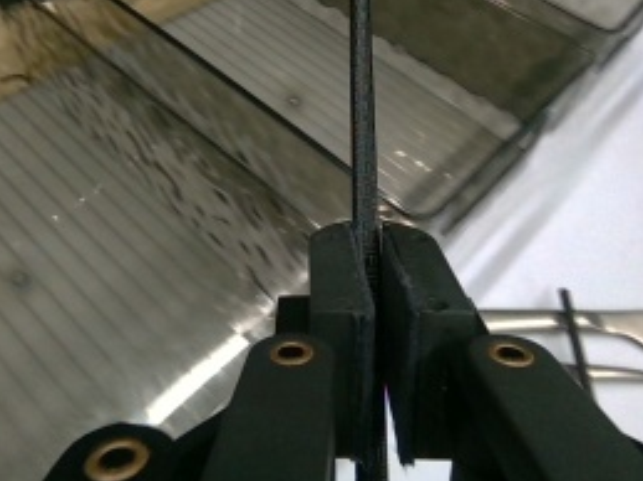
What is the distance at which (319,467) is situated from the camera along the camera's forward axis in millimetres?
52

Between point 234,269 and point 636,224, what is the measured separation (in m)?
0.228

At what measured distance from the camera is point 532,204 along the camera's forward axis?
1.005 feet

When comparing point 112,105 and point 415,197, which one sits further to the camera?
point 415,197

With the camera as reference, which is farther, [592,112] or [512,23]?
[592,112]

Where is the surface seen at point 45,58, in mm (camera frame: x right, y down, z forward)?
(-142, -94, 275)

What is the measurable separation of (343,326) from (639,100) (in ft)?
1.247

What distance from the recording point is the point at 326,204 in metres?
0.227

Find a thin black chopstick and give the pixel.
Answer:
[361,85]

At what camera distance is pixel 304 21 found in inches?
14.80

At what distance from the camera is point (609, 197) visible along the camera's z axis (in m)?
0.316

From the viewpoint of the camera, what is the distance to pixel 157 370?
22.8cm

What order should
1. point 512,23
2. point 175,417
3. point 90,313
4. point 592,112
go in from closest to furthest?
point 175,417
point 90,313
point 512,23
point 592,112

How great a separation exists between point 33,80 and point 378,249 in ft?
0.943

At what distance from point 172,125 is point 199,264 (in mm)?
71

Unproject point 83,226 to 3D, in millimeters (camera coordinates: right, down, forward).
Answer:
(-117, -7, 263)

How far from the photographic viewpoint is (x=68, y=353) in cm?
22.9

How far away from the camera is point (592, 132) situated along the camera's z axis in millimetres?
346
